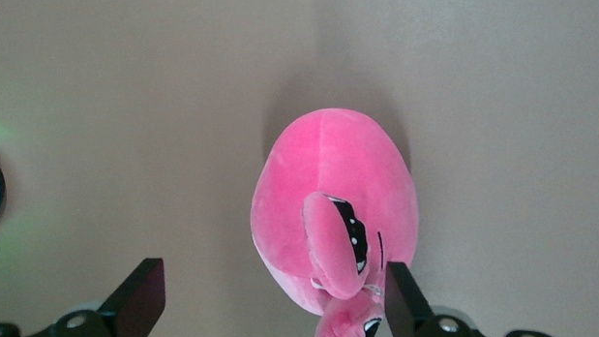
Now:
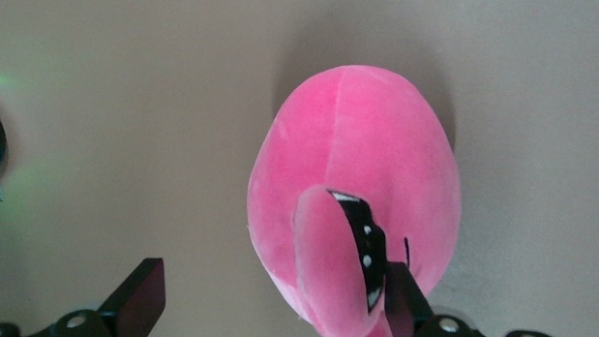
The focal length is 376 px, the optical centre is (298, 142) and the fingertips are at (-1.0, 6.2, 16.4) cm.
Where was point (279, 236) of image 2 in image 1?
[284, 238]
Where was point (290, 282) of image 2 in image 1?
[295, 273]
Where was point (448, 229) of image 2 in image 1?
[410, 227]
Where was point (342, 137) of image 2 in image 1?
[327, 161]
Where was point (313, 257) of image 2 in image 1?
[320, 234]
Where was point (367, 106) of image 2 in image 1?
[343, 137]
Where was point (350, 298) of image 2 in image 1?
[346, 261]
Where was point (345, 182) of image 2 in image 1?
[333, 192]
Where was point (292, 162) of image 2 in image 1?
[291, 181]
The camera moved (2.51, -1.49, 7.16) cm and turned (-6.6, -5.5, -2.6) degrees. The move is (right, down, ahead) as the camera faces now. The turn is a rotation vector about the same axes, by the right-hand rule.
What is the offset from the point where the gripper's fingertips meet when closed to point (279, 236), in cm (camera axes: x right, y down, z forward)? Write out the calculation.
In image 1: (284, 238)
Lens distortion: small
Without the rotation = (284, 238) rotated by (6.6, 5.5, 2.6) degrees = (317, 193)
Shift in y = 193 - 236 = -43 px
Pixels from centre = 193 - 142 = 51 px
Depth = (focal length * move down - pixels from centre * move ahead) / shift = (376 * (-1.49) - 51 * 7.16) / (-43) = (-560.24 - 365.16) / (-43) = -925.4 / (-43) = 21.5 cm
Right of the camera = (x - centre x) * depth / focal length = (279 - 298) * 21.5 / 376 = -1.1 cm
Down from the camera = (y - centre y) * depth / focal length = (236 - 142) * 21.5 / 376 = 5.4 cm
Offset = (right, down, depth) - fingertips = (-1.1, 5.4, 21.5) - (-1.0, 6.2, 16.4) = (-0.1, -0.8, 5.1) cm
Between the fingers? no
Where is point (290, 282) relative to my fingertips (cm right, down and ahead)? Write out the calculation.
In image 1: (295, 273)
Lens distortion: small
Without the rotation = (295, 273) rotated by (6.6, 5.5, 2.6) degrees = (326, 227)
Shift in y = 227 - 282 = -55 px
Pixels from centre = 227 - 142 = 85 px
Depth = (focal length * move down - pixels from centre * move ahead) / shift = (376 * (-1.49) - 85 * 7.16) / (-55) = (-560.24 - 608.6) / (-55) = -1168.84 / (-55) = 21.3 cm
Right of the camera = (x - centre x) * depth / focal length = (290 - 298) * 21.3 / 376 = -0.5 cm
Down from the camera = (y - centre y) * depth / focal length = (282 - 142) * 21.3 / 376 = 7.9 cm
Offset = (right, down, depth) - fingertips = (-0.5, 7.9, 21.3) - (-1.0, 6.2, 16.4) = (0.5, 1.7, 4.9) cm
Between the fingers? no
